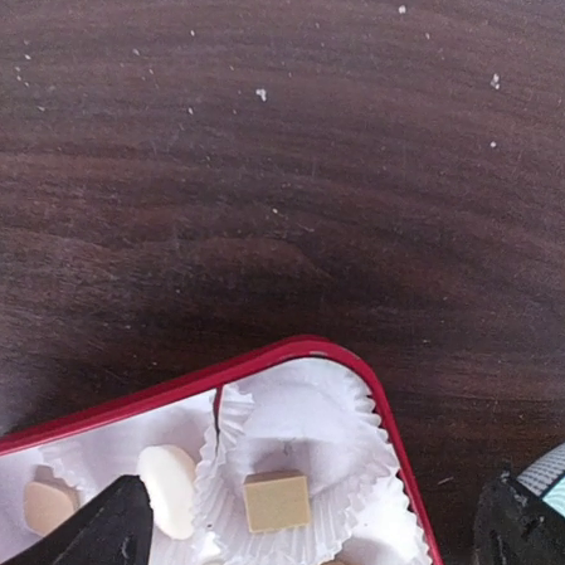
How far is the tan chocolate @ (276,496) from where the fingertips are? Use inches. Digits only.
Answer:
2.1
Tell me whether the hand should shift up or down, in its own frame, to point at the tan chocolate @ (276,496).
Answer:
down
